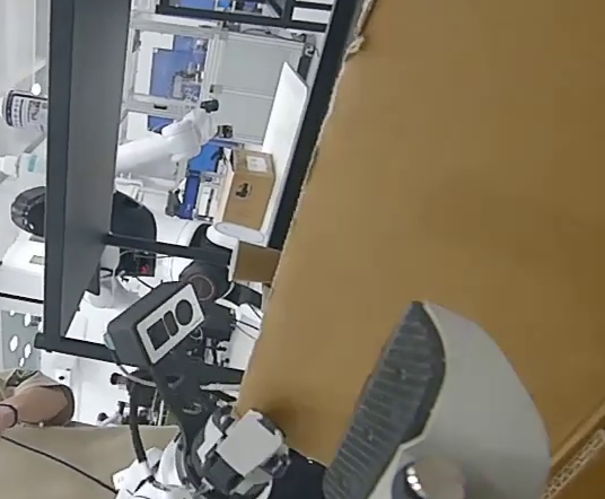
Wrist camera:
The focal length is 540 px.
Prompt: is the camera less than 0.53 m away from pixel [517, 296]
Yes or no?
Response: yes

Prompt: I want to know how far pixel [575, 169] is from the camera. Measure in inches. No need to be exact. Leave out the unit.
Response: 8

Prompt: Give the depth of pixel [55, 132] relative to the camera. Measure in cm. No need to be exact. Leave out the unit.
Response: 55

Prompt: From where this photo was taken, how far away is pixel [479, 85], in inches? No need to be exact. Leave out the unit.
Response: 8

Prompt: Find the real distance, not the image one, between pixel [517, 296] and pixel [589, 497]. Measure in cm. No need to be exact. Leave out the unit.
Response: 8

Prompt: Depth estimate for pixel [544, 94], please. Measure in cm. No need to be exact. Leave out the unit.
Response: 19

